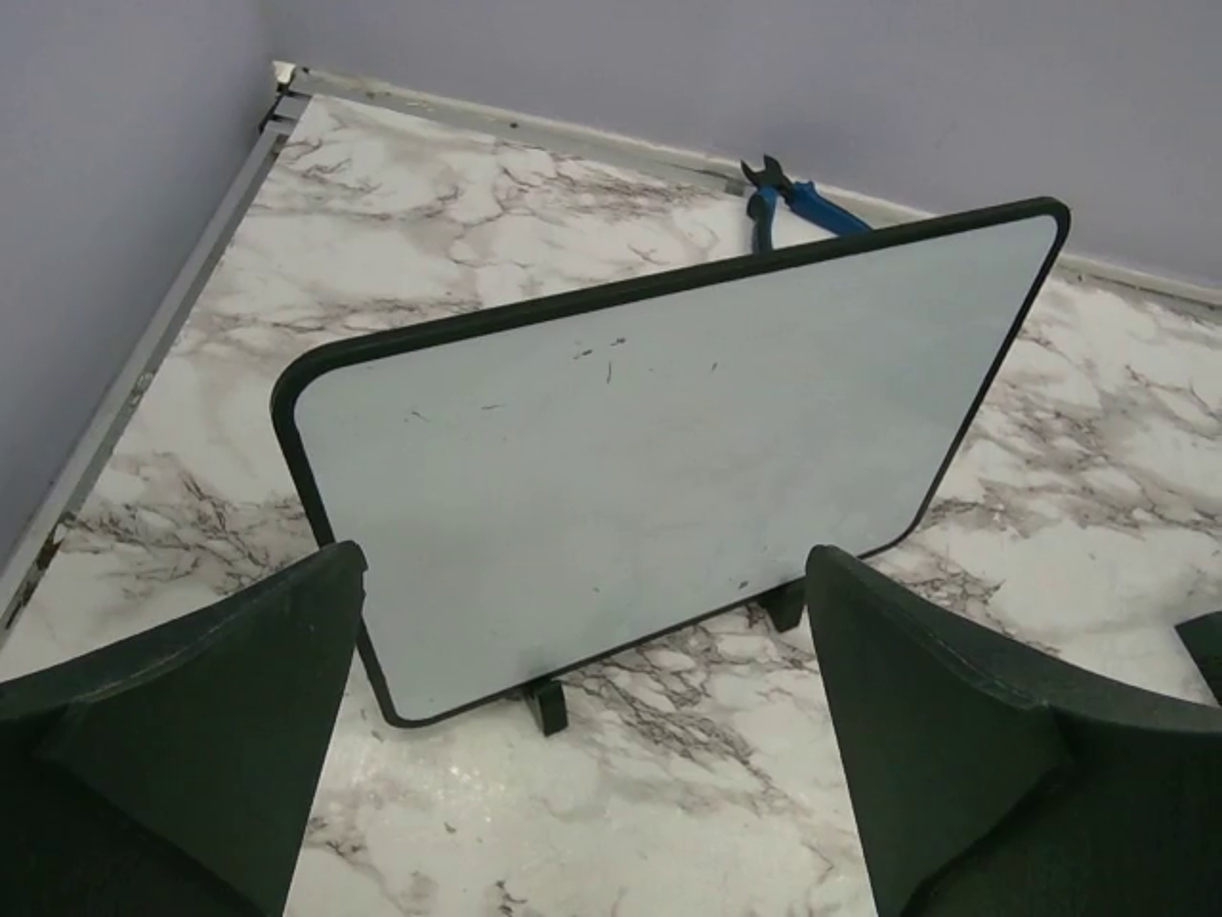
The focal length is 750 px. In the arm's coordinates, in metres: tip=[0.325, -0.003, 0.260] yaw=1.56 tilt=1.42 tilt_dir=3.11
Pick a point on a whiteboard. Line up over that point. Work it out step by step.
Whiteboard: pixel (566, 476)
Going straight down, the gripper lands at: (507, 768)
Offset right in the image ~ 0.006 m
Offset up in the image ~ 0.073 m
Image right, in the arm's axes = (cos(yaw), sin(yaw)) = (cos(1.56), sin(1.56)) = (0.011, 1.000)
Image up, in the arm's axes = (-sin(yaw), cos(yaw)) = (-1.000, 0.011)
Move = offset right * image right + offset up * image up = 0.006 * (0.011, 1.000) + 0.073 * (-1.000, 0.011) = (-0.073, 0.007) m
Goal = tip + move = (0.325, -0.003) + (-0.073, 0.007) = (0.252, 0.004) m
Length of the move = sqrt((-0.073)**2 + 0.007**2) = 0.073 m
Lined up before the move (within 0.02 m)? 0.073 >= 0.02, so no
